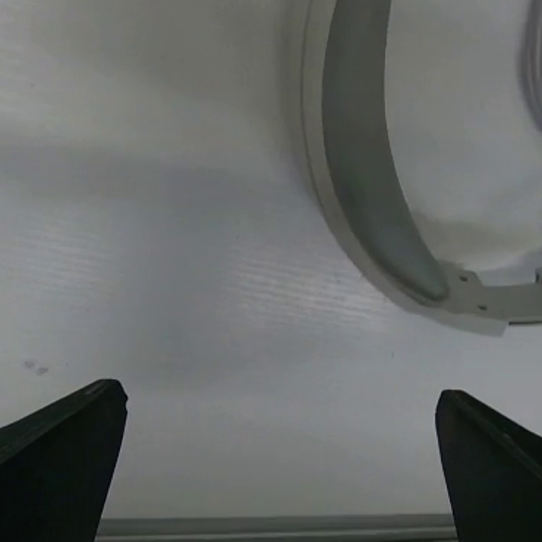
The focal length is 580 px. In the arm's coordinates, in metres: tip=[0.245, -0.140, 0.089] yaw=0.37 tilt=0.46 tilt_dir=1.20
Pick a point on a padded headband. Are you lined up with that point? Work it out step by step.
Padded headband: pixel (366, 166)
Spot straight below the gripper: (215, 262)
Error right in the image ≈ 0.048 m
Error up in the image ≈ 0.040 m
Image right, in the arm's axes = (cos(yaw), sin(yaw)) = (cos(0.37), sin(0.37)) = (0.932, 0.362)
Image up, in the arm's axes = (-sin(yaw), cos(yaw)) = (-0.362, 0.932)
Move = error right × image right + error up × image up = 0.048 × (0.932, 0.362) + 0.040 × (-0.362, 0.932) = (0.030, 0.055) m
Goal = tip + move = (0.245, -0.140) + (0.030, 0.055) = (0.275, -0.085) m
Distance to move = √(0.030² + 0.055²) = 0.063 m
Lined up (within 0.02 m)? 0.063 ≥ 0.02, so no
